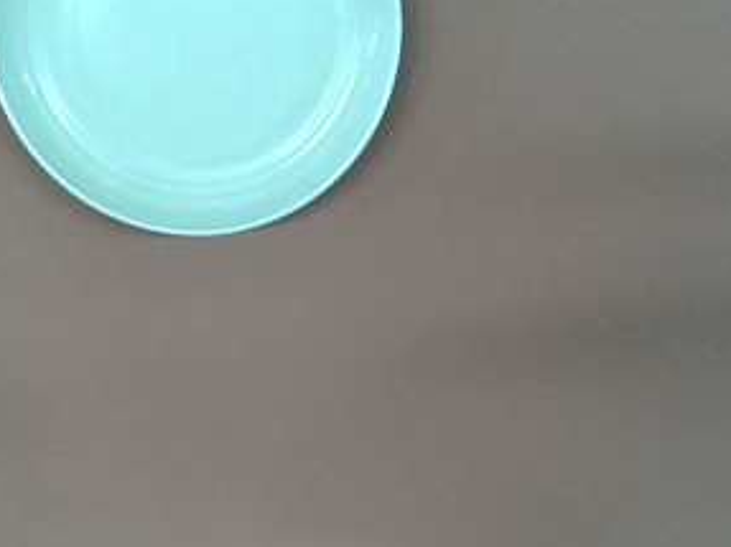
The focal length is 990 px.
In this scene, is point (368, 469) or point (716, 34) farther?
point (368, 469)

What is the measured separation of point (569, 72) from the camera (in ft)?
1.68

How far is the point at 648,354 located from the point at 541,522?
0.392ft

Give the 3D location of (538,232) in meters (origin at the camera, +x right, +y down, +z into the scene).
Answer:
(0.091, -0.021, 0.536)

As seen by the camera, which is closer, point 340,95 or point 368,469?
point 340,95

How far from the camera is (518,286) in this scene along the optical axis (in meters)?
0.55

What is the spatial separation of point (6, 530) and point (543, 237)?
1.167ft

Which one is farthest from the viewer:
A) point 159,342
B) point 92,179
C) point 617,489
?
point 617,489

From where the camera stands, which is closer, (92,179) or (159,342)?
(92,179)

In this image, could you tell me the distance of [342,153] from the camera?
1.619 feet

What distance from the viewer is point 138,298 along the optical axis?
531 mm

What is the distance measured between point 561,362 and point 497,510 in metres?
0.10

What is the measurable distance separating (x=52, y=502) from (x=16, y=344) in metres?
0.10

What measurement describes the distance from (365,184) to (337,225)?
1.03 inches

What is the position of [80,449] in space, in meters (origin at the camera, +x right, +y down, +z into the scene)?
(-0.165, 0.102, 0.555)

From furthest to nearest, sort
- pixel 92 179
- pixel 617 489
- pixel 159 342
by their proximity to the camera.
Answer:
pixel 617 489, pixel 159 342, pixel 92 179

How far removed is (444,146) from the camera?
0.52 metres

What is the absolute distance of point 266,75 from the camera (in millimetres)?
496

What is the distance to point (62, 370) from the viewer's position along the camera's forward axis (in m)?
0.54

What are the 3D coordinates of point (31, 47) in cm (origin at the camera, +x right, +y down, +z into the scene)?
(-16.3, -11.1, 47.5)

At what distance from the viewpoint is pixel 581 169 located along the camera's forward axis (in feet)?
1.73

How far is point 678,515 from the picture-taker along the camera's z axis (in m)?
0.60

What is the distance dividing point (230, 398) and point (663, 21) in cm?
30.0
